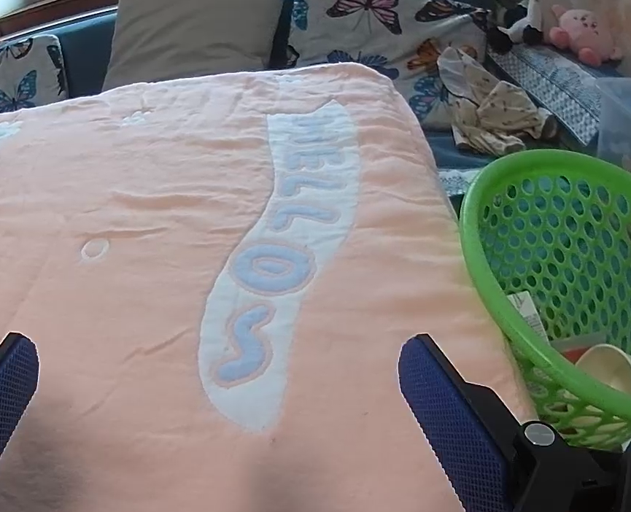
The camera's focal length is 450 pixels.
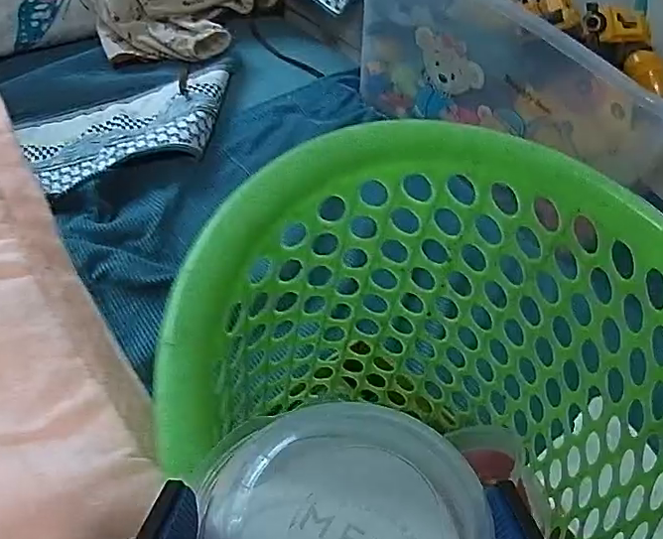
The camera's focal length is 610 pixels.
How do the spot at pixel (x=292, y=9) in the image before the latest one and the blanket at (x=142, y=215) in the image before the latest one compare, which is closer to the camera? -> blanket at (x=142, y=215) in the image before the latest one
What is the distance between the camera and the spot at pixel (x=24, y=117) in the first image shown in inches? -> 23.2
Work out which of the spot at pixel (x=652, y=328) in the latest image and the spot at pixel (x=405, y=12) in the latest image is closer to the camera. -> spot at pixel (x=652, y=328) in the latest image
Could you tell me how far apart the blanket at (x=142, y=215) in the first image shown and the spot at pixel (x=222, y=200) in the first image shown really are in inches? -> 2.8
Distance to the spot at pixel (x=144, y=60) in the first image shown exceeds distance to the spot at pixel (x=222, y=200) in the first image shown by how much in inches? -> 29.9
